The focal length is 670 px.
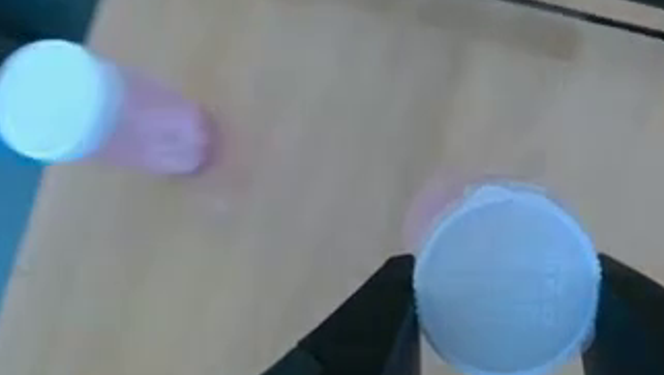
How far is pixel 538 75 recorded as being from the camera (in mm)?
186

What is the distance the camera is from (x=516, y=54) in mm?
188

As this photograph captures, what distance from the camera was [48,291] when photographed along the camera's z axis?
222 mm

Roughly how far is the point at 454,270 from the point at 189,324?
0.457ft

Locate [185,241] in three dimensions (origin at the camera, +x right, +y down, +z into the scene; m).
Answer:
(-0.043, 0.016, 0.212)

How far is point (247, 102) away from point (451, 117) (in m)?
0.06

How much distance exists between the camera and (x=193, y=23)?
218mm

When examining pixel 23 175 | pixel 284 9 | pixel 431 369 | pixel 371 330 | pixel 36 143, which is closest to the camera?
pixel 371 330

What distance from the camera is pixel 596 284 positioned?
0.275 ft

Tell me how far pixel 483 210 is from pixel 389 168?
0.365ft

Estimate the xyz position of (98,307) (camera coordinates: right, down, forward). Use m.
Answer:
(-0.070, 0.036, 0.218)

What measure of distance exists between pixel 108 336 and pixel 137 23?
3.84 inches

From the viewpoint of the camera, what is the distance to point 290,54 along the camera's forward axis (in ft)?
0.68

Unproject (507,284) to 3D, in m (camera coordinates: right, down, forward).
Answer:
(0.023, 0.013, 0.085)

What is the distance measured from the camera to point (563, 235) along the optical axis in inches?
3.31

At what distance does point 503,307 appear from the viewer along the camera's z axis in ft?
0.28

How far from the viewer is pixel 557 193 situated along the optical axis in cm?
18.2

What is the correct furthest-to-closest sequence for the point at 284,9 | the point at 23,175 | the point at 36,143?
1. the point at 23,175
2. the point at 284,9
3. the point at 36,143

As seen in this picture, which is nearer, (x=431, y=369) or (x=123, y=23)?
(x=431, y=369)

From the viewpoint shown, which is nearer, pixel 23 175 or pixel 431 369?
pixel 431 369

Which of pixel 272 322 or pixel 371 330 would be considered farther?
pixel 272 322

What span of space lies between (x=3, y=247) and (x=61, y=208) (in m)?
1.22

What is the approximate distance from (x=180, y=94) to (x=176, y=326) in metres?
0.07
